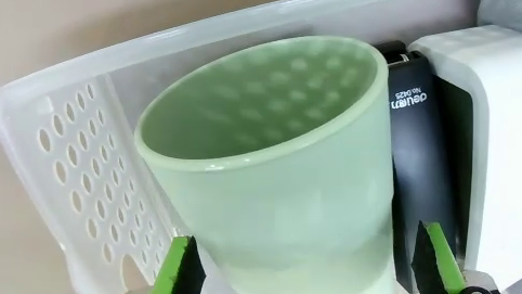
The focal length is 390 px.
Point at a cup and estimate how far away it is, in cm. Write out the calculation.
Pixel: (269, 110)
Edge pixels: (177, 210), (391, 200)
Size in the image = √((391 - 177)² + (210 - 200)²) = 214 px
Actual size ≈ 6.9 cm
Depth = focal length × actual size / size in the image = 390 × 6.9 / 214 = 12.6 cm
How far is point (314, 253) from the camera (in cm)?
11.7
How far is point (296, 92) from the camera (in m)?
0.135
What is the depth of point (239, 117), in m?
0.138
